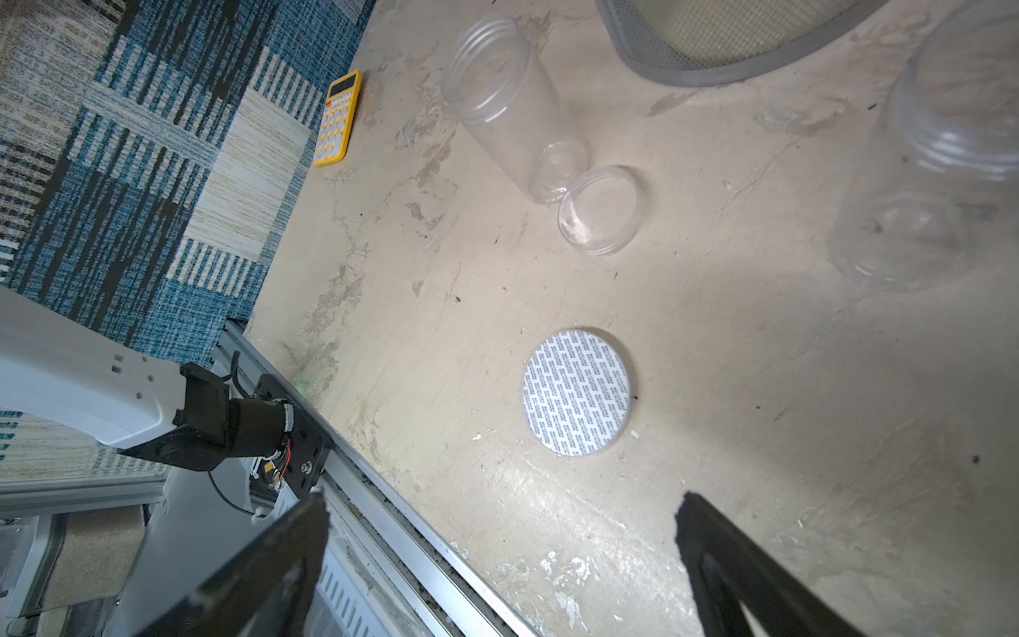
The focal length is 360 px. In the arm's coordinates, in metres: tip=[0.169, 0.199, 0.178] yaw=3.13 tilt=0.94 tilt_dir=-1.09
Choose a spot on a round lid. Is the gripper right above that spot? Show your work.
Round lid: at (575, 377)
Spot straight below the gripper: (649, 479)
Gap right in the image ≈ -0.042 m
Gap up in the image ≈ 0.063 m
Image right, in the arm's axes = (cos(yaw), sin(yaw)) = (cos(3.13), sin(3.13)) = (-1.000, 0.012)
Image up, in the arm's axes = (-sin(yaw), cos(yaw)) = (-0.012, -1.000)
Move = gap right × image right + gap up × image up = -0.042 × (-1.000, 0.012) + 0.063 × (-0.012, -1.000) = (0.041, -0.064) m
Goal = tip + move = (0.169, 0.199) + (0.041, -0.064) = (0.210, 0.135) m
Length of the move = √(0.041² + (-0.064)²) = 0.076 m
Lined up (within 0.02 m)? 0.076 ≥ 0.02, so no
